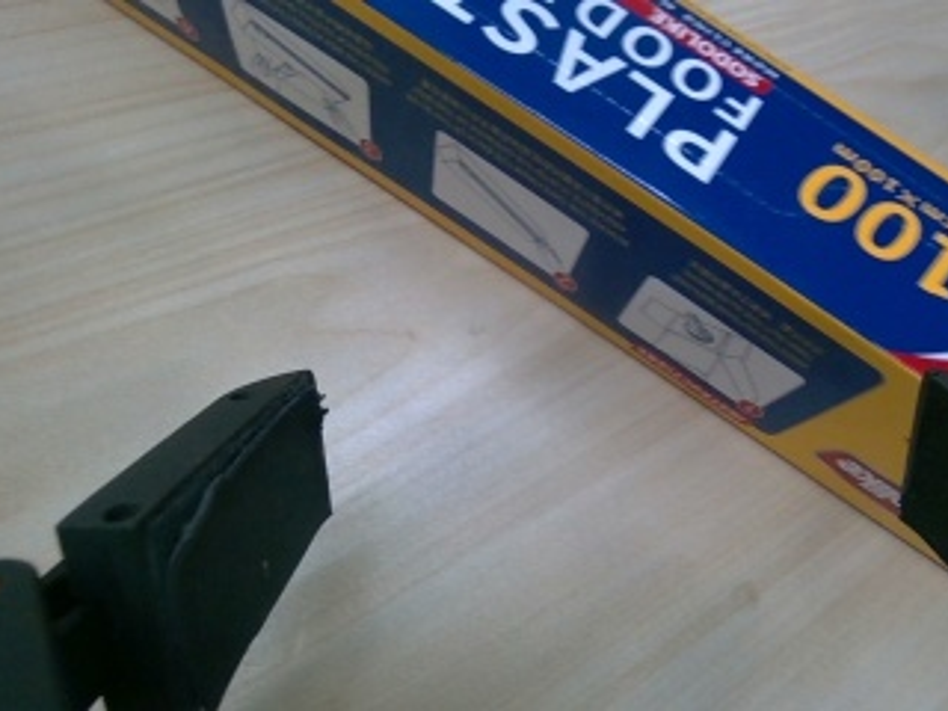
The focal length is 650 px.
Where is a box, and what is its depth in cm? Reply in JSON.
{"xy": [614, 146], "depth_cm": 11.4}
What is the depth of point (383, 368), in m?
0.141
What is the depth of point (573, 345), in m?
0.154
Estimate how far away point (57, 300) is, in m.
0.129
